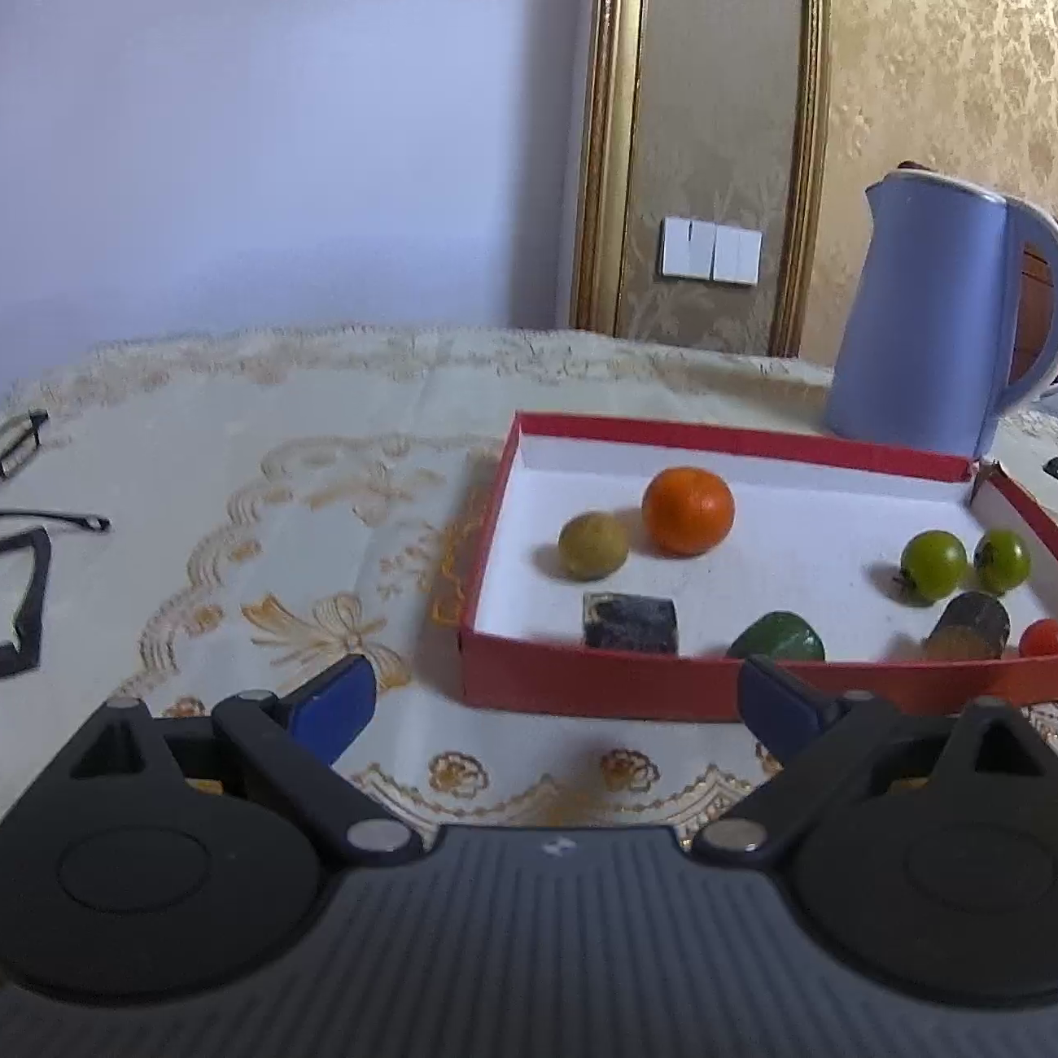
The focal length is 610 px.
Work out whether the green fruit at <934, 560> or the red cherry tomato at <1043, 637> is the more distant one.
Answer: The green fruit
